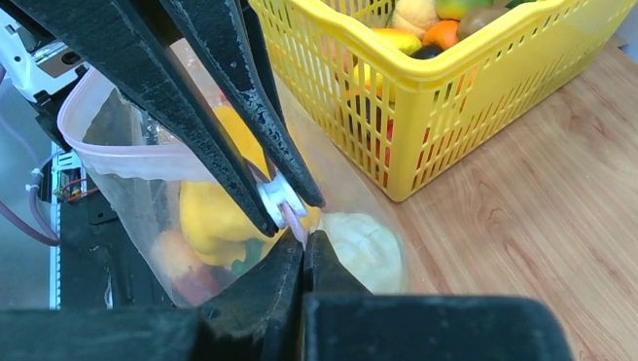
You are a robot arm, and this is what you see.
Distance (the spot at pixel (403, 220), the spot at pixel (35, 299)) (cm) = 42.5
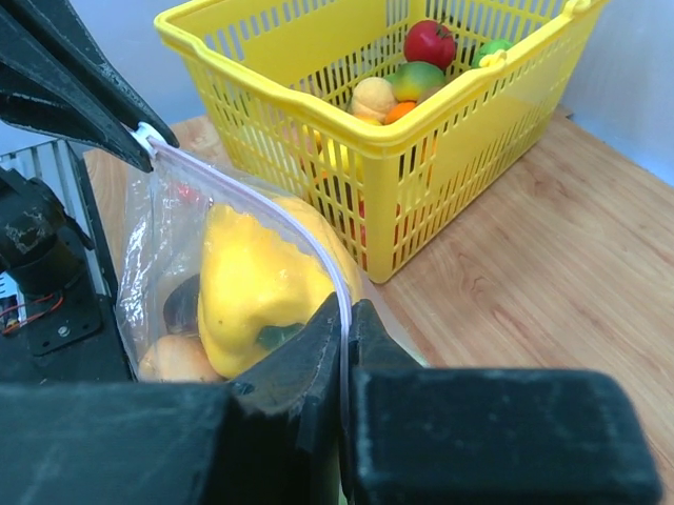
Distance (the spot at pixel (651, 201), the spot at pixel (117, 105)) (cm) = 64.7
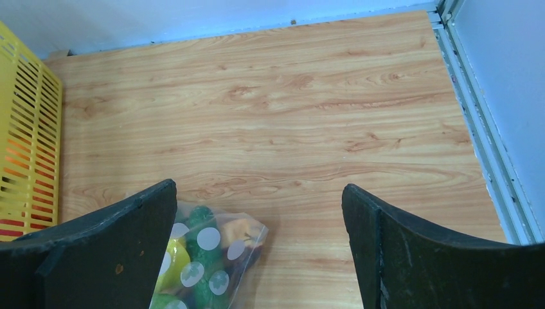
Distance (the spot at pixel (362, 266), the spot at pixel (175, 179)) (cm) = 39.2
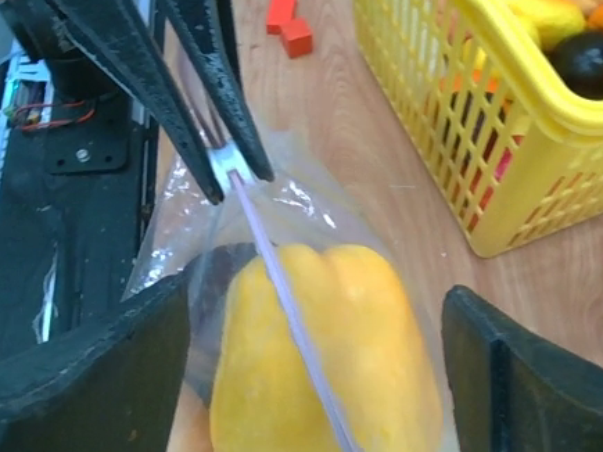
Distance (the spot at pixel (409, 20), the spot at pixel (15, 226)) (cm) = 35.2
